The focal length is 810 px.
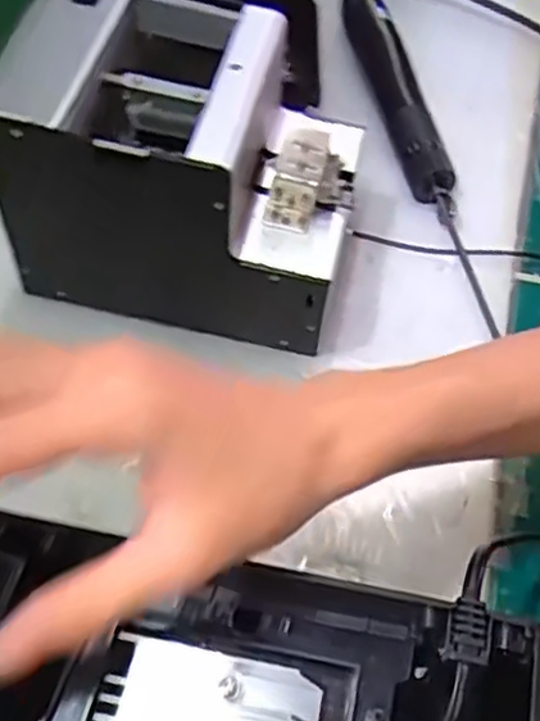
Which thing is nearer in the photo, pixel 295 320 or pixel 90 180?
pixel 90 180

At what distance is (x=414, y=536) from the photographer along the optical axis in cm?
43.2

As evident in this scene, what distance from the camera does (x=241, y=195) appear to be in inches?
17.40

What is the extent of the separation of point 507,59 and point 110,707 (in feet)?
1.987

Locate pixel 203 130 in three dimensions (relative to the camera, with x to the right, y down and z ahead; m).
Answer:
(-0.034, -0.122, 0.433)

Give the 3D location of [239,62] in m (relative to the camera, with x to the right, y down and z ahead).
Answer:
(-0.014, -0.151, 0.411)

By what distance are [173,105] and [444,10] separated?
1.134 feet

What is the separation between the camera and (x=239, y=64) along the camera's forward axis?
1.345 feet

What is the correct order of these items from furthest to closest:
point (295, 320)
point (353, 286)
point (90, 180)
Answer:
point (353, 286) > point (295, 320) > point (90, 180)

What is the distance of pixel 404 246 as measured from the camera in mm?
536

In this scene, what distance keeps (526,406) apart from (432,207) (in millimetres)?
283

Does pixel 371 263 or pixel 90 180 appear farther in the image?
pixel 371 263

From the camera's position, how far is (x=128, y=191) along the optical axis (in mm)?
401

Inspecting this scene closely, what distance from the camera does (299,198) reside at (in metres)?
0.442

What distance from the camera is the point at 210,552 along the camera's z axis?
0.791 ft

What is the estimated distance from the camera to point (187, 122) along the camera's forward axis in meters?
0.439

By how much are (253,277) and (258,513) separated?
21.2 cm

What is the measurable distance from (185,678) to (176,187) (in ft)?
0.722

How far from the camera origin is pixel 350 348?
494 mm

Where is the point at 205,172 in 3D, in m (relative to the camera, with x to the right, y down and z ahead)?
(-0.029, -0.087, 0.378)

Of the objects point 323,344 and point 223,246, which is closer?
point 223,246

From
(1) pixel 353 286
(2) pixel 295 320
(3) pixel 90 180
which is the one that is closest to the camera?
(3) pixel 90 180
